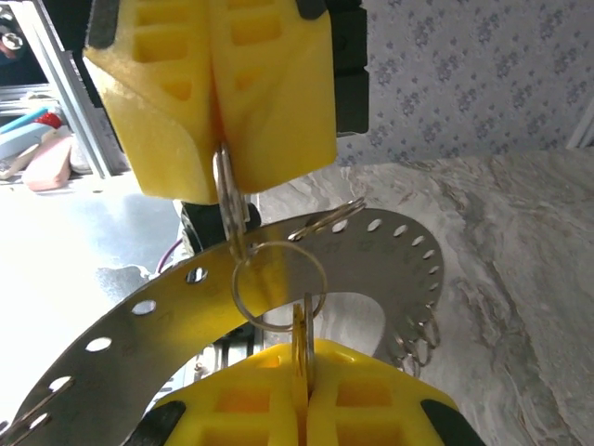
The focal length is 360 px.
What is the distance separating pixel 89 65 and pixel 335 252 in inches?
3.78

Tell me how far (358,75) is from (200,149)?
93 millimetres

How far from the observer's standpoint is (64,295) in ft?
1.642

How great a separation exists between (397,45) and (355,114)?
22.84 inches

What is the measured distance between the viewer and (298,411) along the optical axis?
0.212ft

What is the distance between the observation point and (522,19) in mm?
625

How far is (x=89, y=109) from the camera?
63.5 cm

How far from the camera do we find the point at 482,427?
36.1 centimetres

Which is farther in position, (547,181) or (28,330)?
(547,181)

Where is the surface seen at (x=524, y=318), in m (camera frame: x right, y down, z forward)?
(0.285, 0.119, 0.452)

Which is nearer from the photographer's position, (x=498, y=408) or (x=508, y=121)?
(x=498, y=408)

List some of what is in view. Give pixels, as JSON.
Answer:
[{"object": "round ring", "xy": [278, 283]}, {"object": "keyring", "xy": [321, 299]}]

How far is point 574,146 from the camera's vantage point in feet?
2.620

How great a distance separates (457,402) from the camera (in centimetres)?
37.9

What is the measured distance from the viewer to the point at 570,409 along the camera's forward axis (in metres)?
0.371

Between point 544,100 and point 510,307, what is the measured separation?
0.502 meters

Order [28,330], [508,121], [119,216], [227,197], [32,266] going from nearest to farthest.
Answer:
1. [227,197]
2. [28,330]
3. [32,266]
4. [119,216]
5. [508,121]

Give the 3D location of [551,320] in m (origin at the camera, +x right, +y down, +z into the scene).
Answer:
(0.317, 0.121, 0.449)
